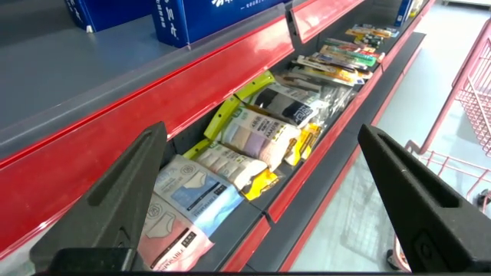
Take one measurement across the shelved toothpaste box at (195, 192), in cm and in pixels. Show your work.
Actual size ≈ 11.5 cm
Edges: (179, 212), (212, 173)
Size in the image = √((212 − 179)² + (212 − 173)²) = 51 px
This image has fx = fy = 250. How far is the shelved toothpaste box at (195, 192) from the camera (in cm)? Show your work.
Depth = focal length × actual size / size in the image = 250 × 11.5 / 51 = 56.4 cm
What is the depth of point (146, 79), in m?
0.176
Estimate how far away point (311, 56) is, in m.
1.086
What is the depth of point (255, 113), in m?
0.695
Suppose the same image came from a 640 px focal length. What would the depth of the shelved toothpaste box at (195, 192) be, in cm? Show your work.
Depth = focal length × actual size / size in the image = 640 × 11.5 / 51 = 144.3 cm
